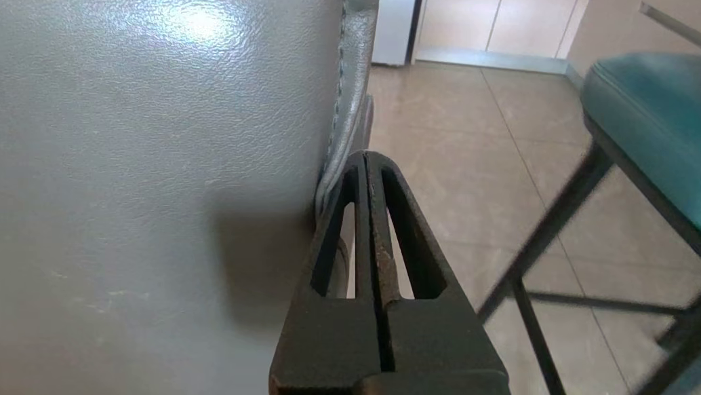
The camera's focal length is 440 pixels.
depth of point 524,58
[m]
2.06

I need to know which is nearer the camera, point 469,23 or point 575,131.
point 575,131

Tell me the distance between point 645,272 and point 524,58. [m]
1.23

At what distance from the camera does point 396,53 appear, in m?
1.98

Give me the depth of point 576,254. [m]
1.18

